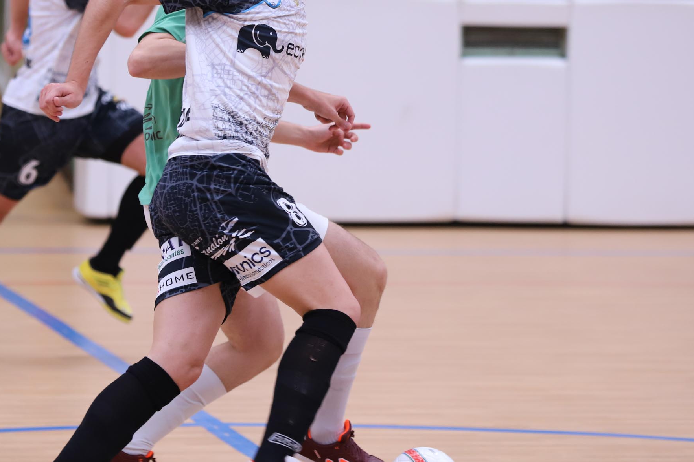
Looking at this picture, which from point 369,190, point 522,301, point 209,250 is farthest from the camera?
point 369,190

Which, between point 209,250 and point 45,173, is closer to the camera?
point 209,250

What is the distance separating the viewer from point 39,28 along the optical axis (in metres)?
11.6

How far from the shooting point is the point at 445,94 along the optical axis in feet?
61.6

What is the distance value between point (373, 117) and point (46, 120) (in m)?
7.35

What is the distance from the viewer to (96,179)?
18.5m

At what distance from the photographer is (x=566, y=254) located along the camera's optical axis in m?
17.3

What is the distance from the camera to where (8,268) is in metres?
15.5

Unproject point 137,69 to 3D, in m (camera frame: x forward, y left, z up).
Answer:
(6.78, 0.49, 0.38)

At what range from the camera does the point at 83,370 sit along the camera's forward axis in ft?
35.8

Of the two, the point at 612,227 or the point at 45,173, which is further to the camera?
the point at 612,227

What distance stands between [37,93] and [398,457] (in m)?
4.09

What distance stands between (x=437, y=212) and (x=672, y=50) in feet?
6.11

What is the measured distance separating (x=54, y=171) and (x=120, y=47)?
6.24 m

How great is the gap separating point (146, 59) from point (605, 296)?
8.13m

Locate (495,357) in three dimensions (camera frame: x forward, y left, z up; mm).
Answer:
(11651, -594, -504)

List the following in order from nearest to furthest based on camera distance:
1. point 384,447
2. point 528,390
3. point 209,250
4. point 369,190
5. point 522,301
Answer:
1. point 209,250
2. point 384,447
3. point 528,390
4. point 522,301
5. point 369,190

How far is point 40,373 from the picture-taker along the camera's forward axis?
10783mm

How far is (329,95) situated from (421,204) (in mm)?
11818

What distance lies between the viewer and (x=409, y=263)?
1631cm

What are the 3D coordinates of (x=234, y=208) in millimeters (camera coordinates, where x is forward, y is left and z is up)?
(6485, 251, 51)

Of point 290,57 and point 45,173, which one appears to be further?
point 45,173

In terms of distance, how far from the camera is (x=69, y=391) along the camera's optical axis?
10.2 metres
